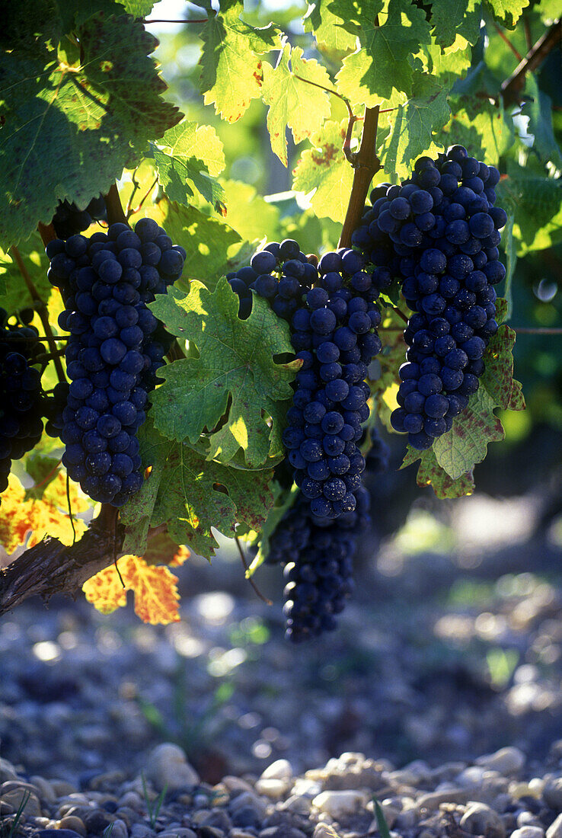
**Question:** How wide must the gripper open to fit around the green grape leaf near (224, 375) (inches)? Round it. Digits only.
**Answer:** 4

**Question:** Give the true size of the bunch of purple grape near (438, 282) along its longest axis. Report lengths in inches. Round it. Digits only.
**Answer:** 6

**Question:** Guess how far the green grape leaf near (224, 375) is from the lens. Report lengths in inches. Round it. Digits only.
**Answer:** 21

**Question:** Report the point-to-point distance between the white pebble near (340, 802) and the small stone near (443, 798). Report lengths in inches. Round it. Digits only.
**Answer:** 3

